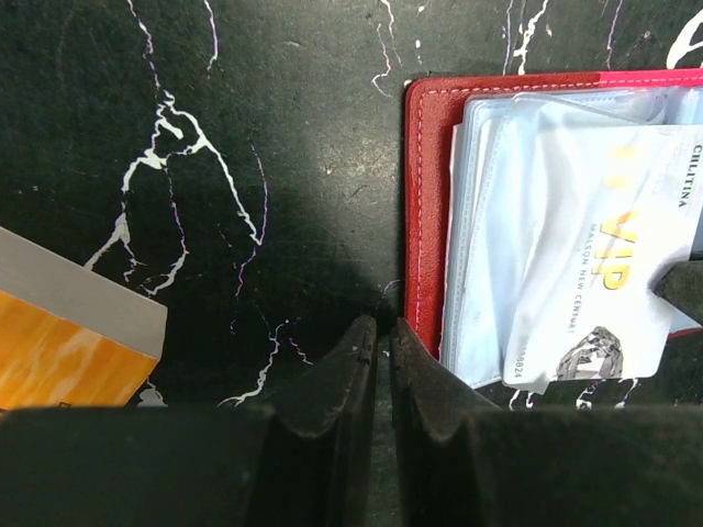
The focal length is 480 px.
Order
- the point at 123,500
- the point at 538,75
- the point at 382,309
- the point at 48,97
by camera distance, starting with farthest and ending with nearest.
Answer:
the point at 382,309, the point at 538,75, the point at 48,97, the point at 123,500

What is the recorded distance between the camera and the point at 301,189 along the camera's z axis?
0.124 meters

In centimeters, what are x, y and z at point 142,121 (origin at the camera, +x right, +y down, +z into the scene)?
(-4.6, -3.1, 10.8)

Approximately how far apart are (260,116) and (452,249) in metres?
0.062

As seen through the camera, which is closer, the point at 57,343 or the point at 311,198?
the point at 57,343

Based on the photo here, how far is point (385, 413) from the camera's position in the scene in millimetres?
170

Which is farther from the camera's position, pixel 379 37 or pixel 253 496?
pixel 379 37

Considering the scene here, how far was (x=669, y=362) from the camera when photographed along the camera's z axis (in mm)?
204

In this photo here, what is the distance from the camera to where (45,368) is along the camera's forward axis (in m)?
0.105

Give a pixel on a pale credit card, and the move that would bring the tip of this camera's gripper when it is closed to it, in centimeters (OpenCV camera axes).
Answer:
(601,264), offset (6.5, -1.9, -1.3)

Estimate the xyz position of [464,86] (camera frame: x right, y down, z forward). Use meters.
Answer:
(0.029, -0.046, 0.120)

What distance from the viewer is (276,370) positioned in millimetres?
149

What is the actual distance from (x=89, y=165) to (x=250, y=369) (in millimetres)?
71

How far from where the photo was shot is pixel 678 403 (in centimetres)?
22.3

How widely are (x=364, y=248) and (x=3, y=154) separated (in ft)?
0.280

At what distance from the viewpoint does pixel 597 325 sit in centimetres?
14.5

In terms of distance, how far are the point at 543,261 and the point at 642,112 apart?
2.01 inches

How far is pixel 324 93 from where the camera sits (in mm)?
115
